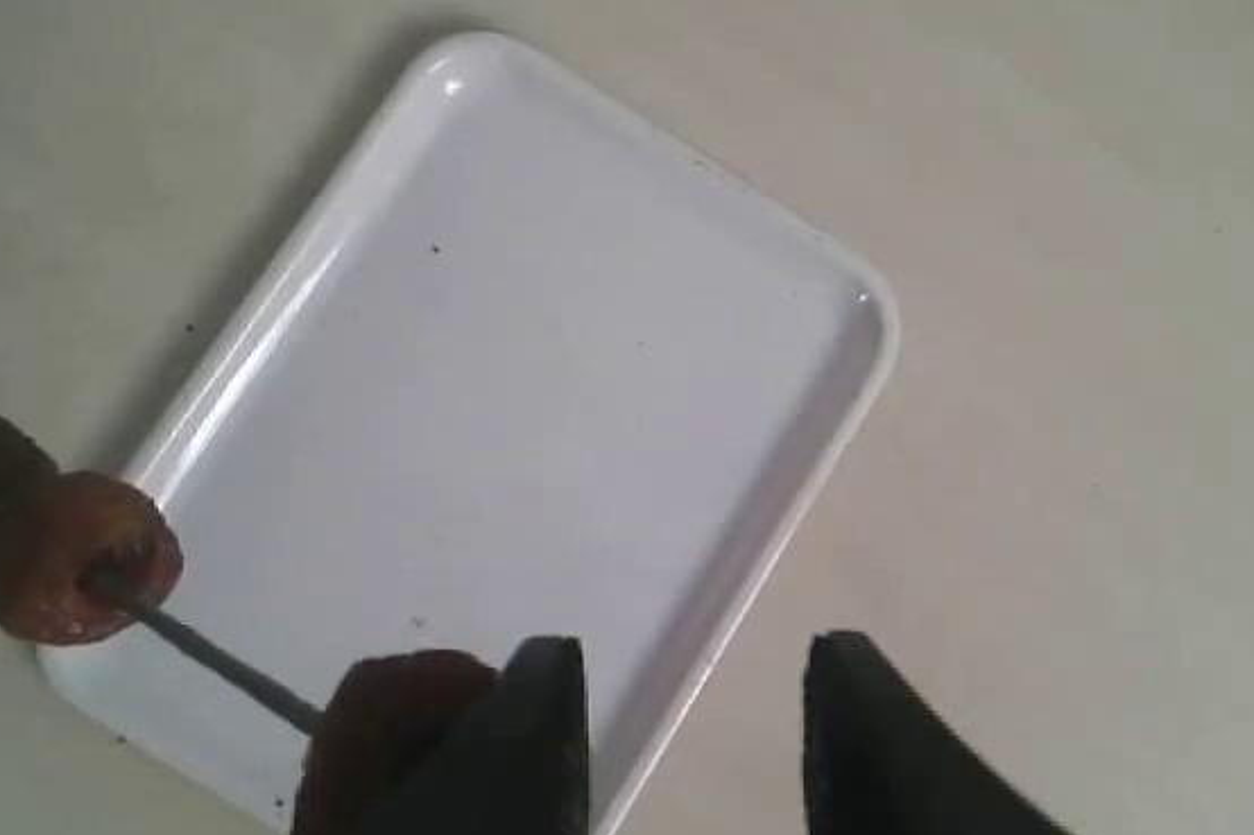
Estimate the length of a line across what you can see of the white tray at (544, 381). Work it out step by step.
Physical span ≈ 19.5 cm
Opposite edges: (264, 276), (758, 585)
Span in pixels = sqrt((758 - 264)^2 + (585 - 276)^2) = 583 px
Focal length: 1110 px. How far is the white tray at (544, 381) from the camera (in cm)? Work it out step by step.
Distance from the camera = focal length * physical span / span in pixels = 1110 * 19.5 / 583 = 37.1 cm
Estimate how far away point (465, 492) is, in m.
0.38
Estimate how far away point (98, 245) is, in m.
0.38
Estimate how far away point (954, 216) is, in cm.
40.4
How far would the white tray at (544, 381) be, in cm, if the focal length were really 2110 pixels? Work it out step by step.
Distance from the camera = focal length * physical span / span in pixels = 2110 * 19.5 / 583 = 70.6 cm
